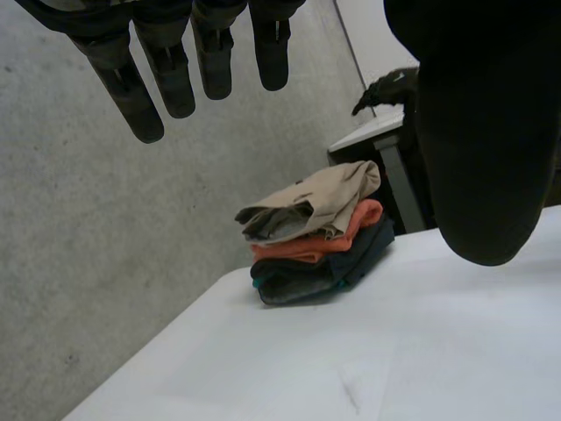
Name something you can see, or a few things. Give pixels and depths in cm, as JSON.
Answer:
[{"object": "beige garment", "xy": [330, 201], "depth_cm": 52.8}]

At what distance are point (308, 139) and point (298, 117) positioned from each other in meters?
0.109

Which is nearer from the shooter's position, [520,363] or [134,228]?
[520,363]

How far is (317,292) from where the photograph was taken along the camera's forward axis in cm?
61.7

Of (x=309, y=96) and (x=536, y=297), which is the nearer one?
(x=536, y=297)

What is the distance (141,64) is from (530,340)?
961mm

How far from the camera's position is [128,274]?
2.398ft

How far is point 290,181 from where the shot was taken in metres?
1.379

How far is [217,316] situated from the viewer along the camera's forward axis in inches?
27.78

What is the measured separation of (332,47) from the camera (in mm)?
2177

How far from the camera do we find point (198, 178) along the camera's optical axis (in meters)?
0.966

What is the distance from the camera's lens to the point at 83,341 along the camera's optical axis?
2.067ft

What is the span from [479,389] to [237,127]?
1021mm

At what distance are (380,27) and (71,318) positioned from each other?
2517 mm

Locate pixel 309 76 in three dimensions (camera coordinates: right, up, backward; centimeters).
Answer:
(14.7, 70.8, -177.8)

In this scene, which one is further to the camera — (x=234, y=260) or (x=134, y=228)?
(x=234, y=260)

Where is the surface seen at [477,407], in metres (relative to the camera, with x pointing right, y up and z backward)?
(0.171, -0.169, -0.297)

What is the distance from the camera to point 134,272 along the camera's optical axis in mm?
744
